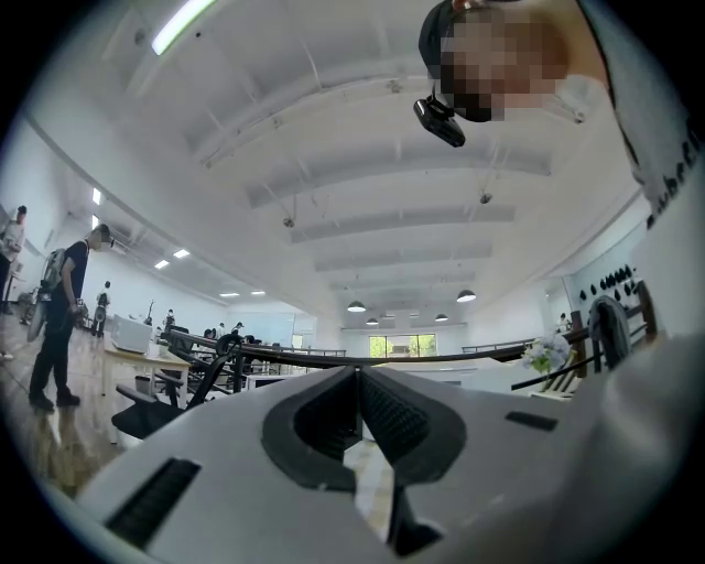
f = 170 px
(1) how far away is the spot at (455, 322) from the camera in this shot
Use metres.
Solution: 6.22 m.
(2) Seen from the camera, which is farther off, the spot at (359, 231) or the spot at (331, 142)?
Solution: The spot at (359, 231).
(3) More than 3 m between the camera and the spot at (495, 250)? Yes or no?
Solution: Yes.
